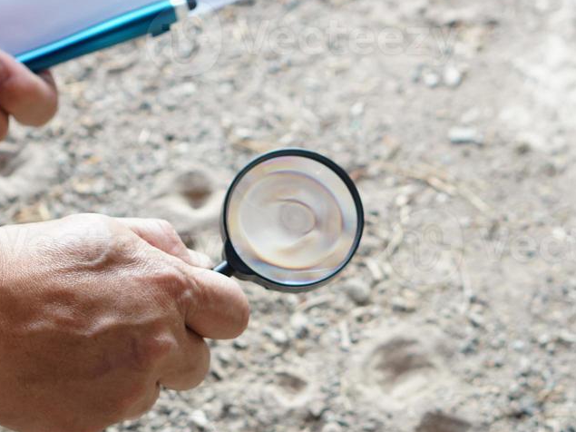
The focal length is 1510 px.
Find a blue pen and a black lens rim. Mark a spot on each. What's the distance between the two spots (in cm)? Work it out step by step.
Blue pen: at (110, 34), depth ≈ 72.3 cm
Black lens rim: at (255, 275), depth ≈ 67.2 cm
Offset across the image ≈ 13.5 cm
Depth offset = 72.3 − 67.2 = 5.1 cm
Total distance = √(offset across the image² + depth offset²) = √(13.5² + 5.1²) = 14.4 cm
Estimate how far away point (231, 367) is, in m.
0.875
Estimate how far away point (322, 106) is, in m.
0.965
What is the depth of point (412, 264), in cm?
91.2
